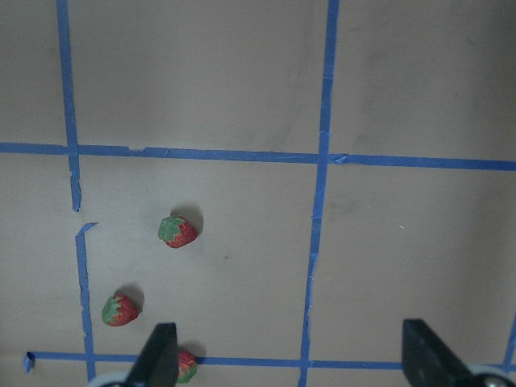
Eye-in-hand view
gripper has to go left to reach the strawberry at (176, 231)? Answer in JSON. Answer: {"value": true}
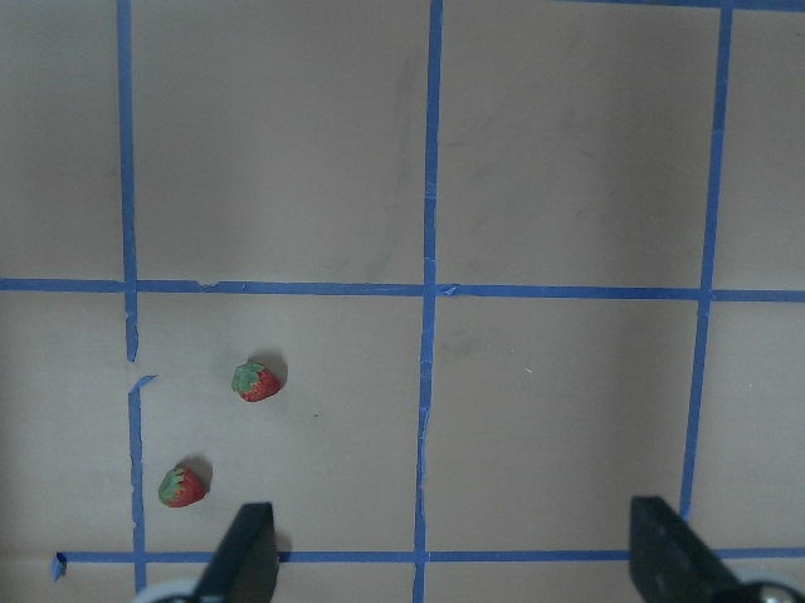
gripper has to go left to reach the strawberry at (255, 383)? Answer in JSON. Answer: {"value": true}
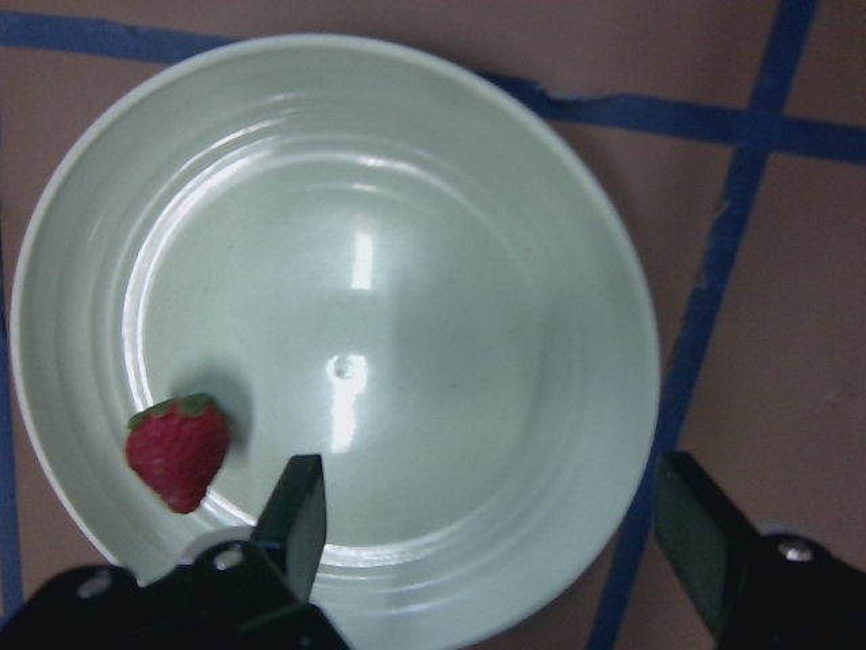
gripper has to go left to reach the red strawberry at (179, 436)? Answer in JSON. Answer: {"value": true}
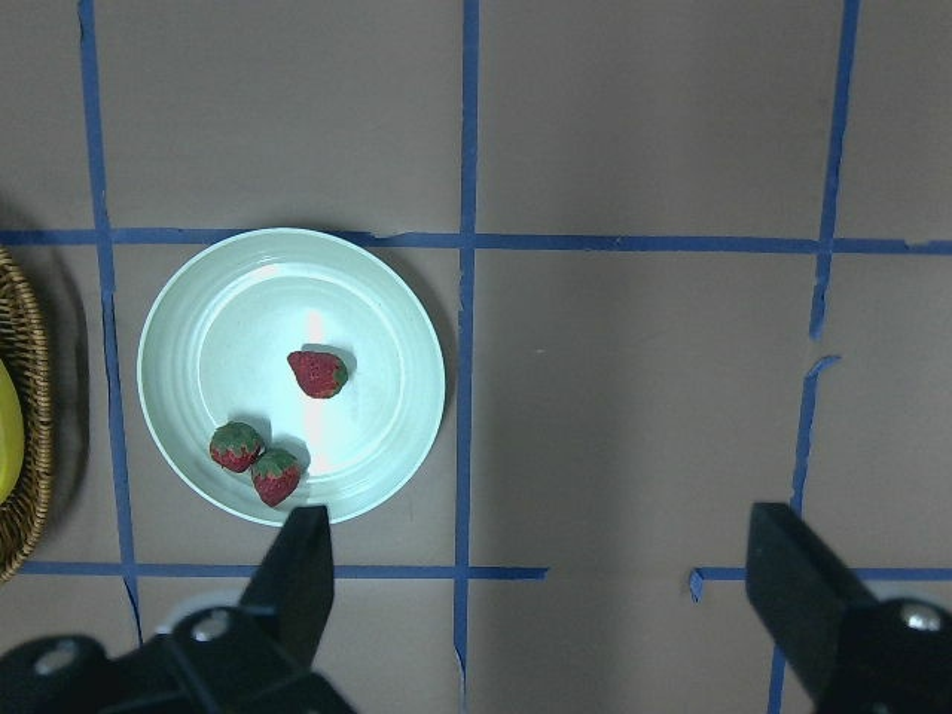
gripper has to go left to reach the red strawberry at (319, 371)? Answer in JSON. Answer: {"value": true}
